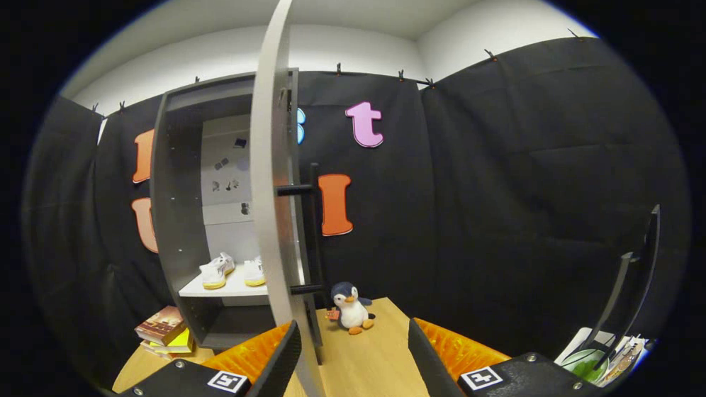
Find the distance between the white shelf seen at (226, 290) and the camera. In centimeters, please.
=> It's 44.2 centimeters away.
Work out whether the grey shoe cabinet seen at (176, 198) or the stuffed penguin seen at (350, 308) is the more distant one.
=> I'd go with the stuffed penguin.
